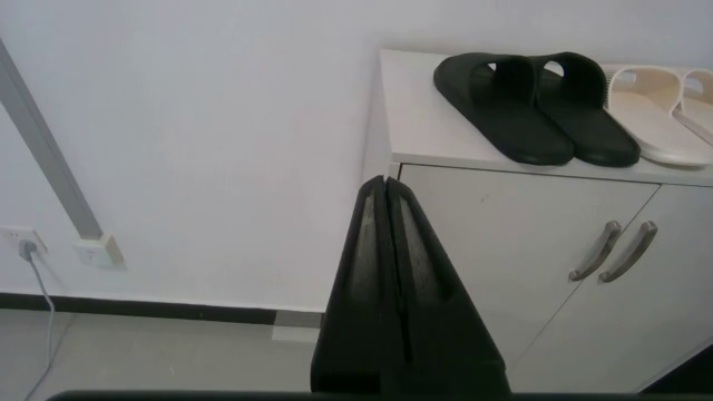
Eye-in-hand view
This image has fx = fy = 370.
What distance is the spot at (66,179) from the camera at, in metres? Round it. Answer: 0.47
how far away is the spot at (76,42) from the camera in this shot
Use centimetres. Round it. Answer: 37
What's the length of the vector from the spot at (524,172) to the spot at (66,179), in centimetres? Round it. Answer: 54
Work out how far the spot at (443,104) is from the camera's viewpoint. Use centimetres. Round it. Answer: 27
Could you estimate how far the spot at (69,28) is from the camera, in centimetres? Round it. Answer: 36
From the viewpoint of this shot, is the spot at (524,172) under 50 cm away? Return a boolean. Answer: true
